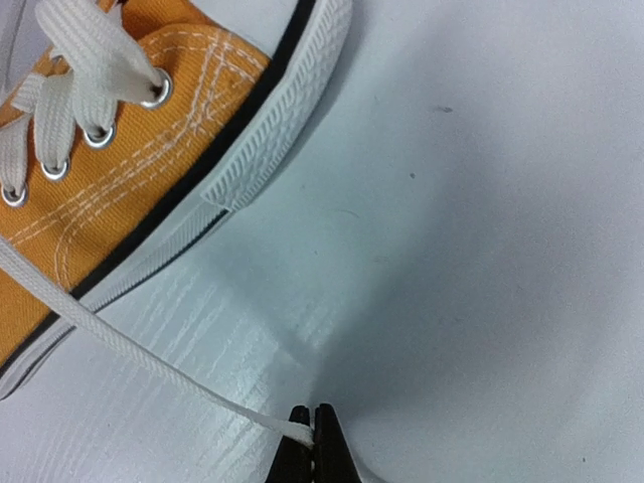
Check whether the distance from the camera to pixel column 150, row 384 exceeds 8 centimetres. Yes
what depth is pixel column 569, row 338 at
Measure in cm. It's about 8.7 centimetres away.
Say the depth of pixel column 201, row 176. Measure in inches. Pixel column 201, row 176 sits about 3.3 inches away.
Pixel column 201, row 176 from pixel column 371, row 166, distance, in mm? Just about 48 millimetres.
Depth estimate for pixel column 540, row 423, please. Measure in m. I'd estimate 0.086 metres.
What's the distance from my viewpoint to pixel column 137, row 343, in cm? The depth is 10.5 centimetres.
